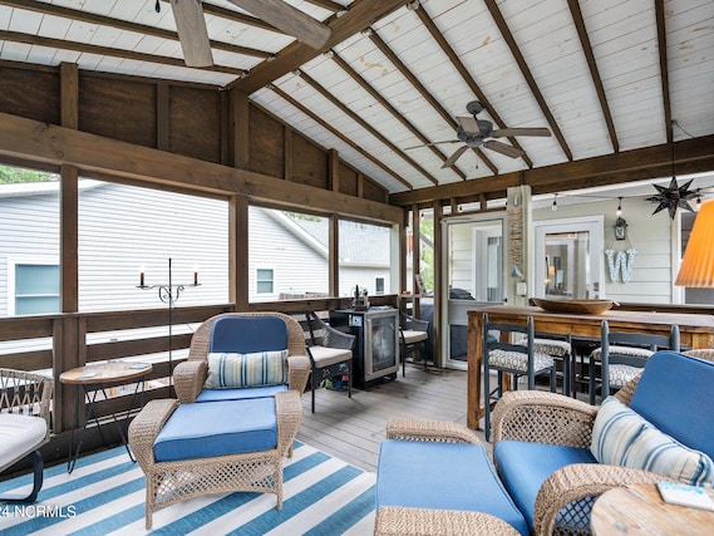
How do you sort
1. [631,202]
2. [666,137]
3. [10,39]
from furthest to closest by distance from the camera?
[631,202] → [666,137] → [10,39]

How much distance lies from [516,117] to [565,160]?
980 millimetres

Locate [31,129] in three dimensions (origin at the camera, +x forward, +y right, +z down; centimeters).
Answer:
(271, -235, -100)

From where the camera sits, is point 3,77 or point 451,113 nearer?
point 3,77

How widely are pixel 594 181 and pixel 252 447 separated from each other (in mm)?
4690

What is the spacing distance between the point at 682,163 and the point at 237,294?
4.86 meters

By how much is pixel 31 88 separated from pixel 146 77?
33.5 inches

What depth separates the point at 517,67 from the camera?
3.09 m

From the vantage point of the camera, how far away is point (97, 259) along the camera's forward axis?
11.6 ft

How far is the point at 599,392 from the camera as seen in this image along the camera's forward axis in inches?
154

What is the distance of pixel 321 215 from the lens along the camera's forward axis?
16.2ft

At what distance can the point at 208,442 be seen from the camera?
2.03 m

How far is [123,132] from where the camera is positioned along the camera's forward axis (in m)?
3.27

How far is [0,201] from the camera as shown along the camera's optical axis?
9.60ft

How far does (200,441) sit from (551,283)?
18.1 feet

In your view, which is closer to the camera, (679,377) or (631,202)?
(679,377)

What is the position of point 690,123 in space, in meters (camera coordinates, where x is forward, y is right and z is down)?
(3.35, 3.10, -1.34)

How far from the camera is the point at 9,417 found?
2.26 meters

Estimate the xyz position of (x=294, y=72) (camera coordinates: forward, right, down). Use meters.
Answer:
(3.63, -0.61, -1.93)

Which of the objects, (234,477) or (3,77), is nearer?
(234,477)

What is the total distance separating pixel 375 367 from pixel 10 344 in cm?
341

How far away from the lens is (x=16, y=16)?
2.36 m

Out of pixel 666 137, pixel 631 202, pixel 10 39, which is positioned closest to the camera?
pixel 10 39
